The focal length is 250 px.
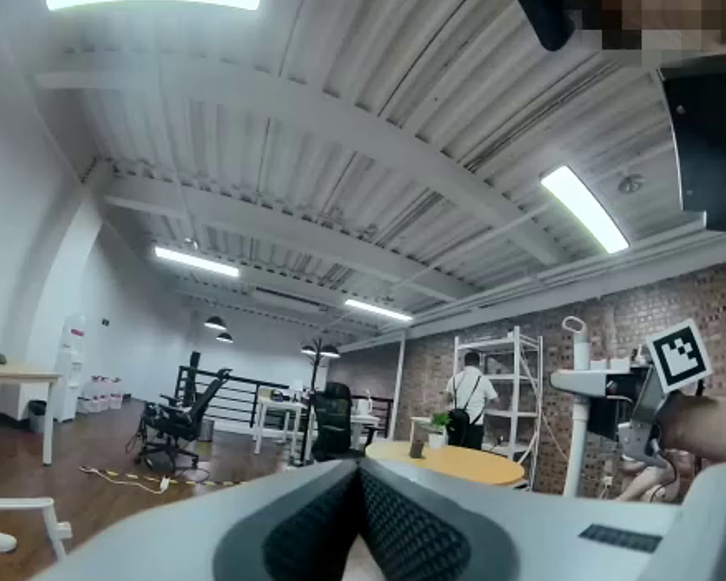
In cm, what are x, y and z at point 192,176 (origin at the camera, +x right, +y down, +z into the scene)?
(-211.3, -149.4, 271.7)

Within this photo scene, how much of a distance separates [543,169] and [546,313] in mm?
2254

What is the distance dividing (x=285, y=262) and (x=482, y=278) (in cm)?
373.8

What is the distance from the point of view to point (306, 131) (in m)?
2.183

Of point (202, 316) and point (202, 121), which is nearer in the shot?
point (202, 121)

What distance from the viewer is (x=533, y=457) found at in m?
2.557

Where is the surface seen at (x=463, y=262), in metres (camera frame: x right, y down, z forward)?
(1.656, -0.490, 3.980)

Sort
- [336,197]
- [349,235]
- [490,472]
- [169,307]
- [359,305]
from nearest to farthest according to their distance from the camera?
[490,472] < [336,197] < [349,235] < [359,305] < [169,307]

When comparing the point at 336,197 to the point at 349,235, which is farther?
the point at 349,235

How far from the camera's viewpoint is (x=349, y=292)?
5826mm

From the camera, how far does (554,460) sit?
233.5 cm

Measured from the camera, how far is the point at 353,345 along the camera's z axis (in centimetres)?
704.7

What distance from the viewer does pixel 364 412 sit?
358.4 cm

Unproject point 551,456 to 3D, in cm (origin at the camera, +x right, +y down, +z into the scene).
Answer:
(256.3, 213.5, 240.6)

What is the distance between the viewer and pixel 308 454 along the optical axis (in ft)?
11.084

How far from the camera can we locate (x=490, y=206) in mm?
2337

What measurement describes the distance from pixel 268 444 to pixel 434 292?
4083 millimetres

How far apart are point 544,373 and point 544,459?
1.233m

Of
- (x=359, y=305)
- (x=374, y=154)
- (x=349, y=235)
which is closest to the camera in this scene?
(x=374, y=154)

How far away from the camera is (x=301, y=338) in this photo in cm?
678.1

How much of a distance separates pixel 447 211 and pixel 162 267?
6440 millimetres

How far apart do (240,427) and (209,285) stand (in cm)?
378.7

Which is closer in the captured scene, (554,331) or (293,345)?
(554,331)
